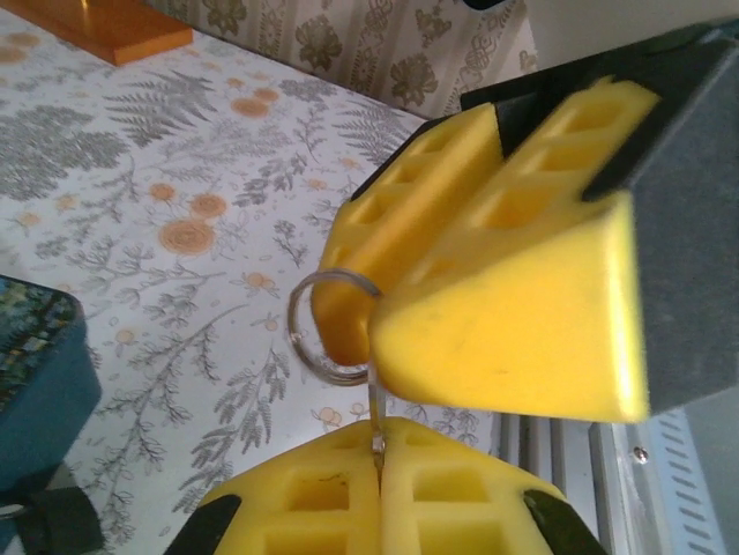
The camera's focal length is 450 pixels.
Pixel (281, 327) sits 0.311 meters from the camera.
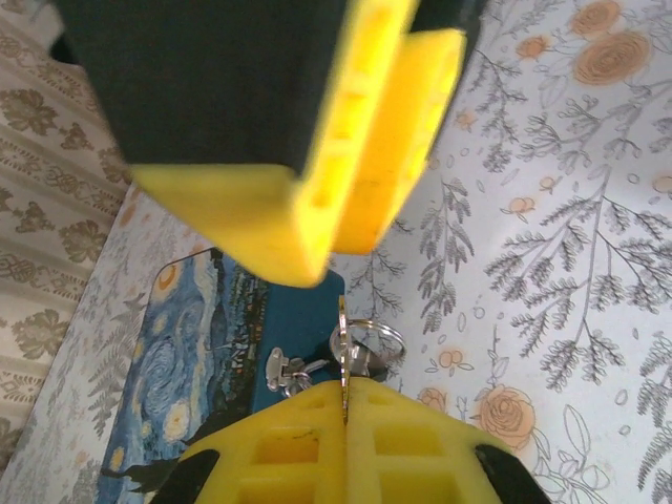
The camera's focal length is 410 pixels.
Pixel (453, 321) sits 0.239 meters from the camera.
